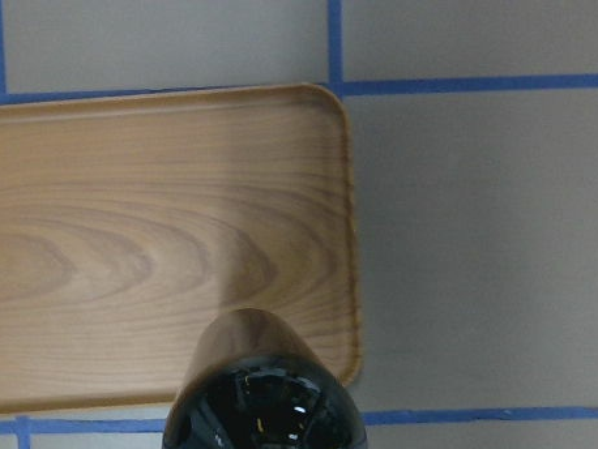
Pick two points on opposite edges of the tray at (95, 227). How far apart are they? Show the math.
Physical size ≈ 22.4 cm
Opposite edges: (129, 97), (153, 402)
Apparent size = √((153 - 129)² + (402 - 97)²) = 306 px
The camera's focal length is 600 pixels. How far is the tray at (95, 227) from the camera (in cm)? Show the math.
Depth = focal length × physical size / apparent size = 600 × 22.4 / 306 = 43.9 cm
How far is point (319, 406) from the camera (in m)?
0.21
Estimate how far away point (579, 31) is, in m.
0.43
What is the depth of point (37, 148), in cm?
43.9
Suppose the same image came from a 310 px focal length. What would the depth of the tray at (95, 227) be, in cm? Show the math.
Depth = focal length × physical size / apparent size = 310 × 22.4 / 306 = 22.7 cm
